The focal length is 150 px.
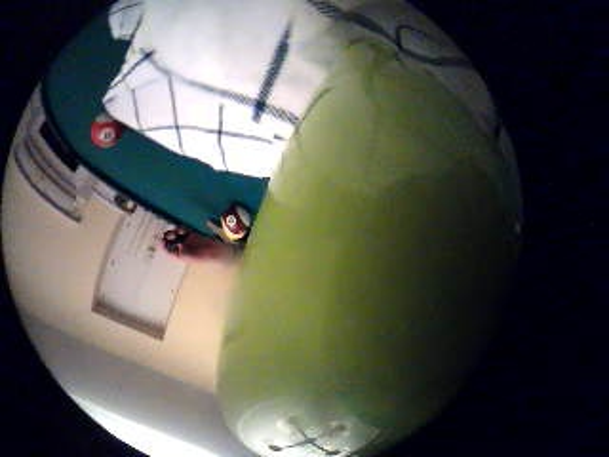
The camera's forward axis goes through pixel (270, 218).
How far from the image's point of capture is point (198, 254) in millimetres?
318

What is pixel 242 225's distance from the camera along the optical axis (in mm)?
280

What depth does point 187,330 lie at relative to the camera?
1.792 m

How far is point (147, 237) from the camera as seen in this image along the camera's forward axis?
1.815m

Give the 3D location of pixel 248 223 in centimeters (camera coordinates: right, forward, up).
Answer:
(-4.3, 29.1, -1.0)

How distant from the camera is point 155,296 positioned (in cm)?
174.5

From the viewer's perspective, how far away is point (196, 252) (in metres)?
0.318

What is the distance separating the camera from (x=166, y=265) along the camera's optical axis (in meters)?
1.915

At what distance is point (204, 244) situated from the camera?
0.338 m

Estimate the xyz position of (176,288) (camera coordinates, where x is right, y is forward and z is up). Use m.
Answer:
(-1.484, 1.934, -1.106)

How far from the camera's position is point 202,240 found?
0.342m
